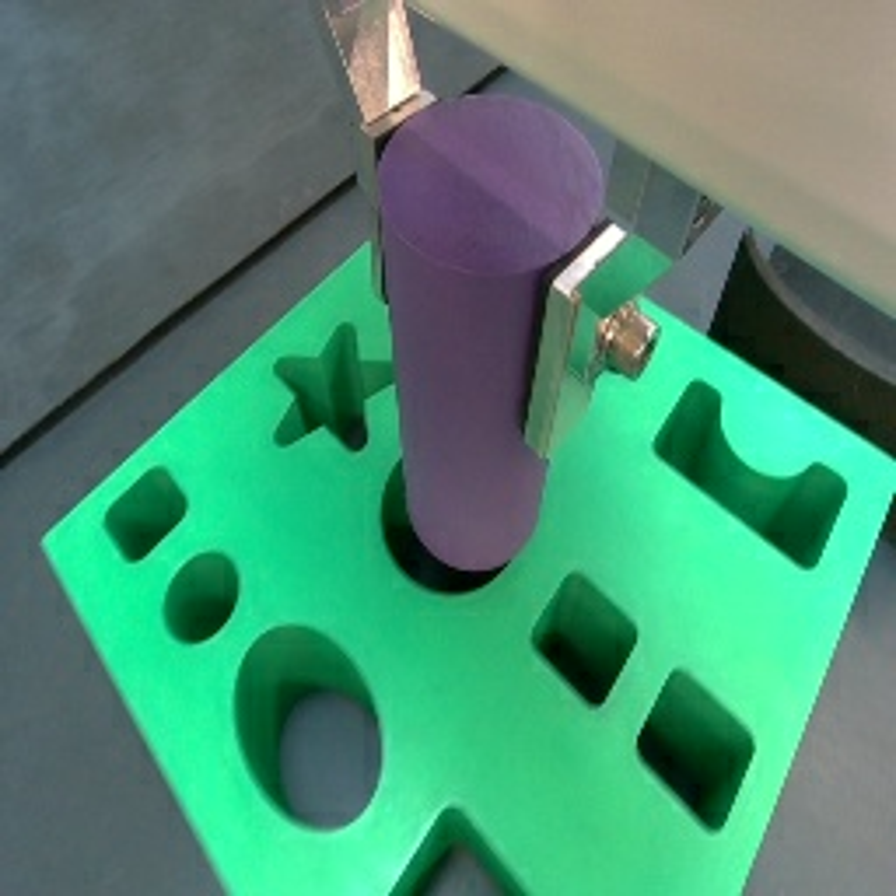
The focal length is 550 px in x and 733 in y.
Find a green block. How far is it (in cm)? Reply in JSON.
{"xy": [628, 708], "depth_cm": 16.5}
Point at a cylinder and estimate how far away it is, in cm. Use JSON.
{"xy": [484, 201], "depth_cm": 11.7}
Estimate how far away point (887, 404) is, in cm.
21.3
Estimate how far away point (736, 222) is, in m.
0.34
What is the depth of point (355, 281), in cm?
26.1
